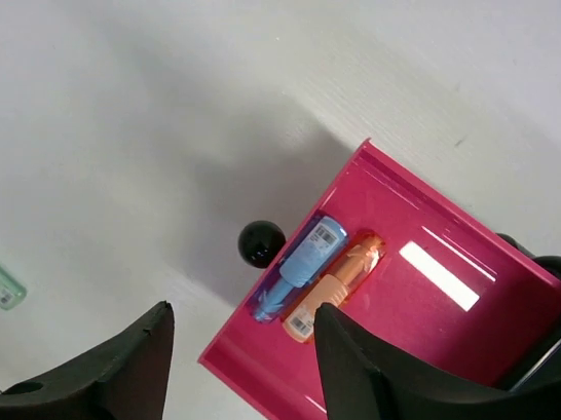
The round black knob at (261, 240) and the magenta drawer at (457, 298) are 5.0 inches apart.
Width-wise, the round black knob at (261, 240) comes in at 1.0 inches.
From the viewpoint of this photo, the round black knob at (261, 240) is 9.8 inches away.
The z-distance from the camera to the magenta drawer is 9.9 inches.
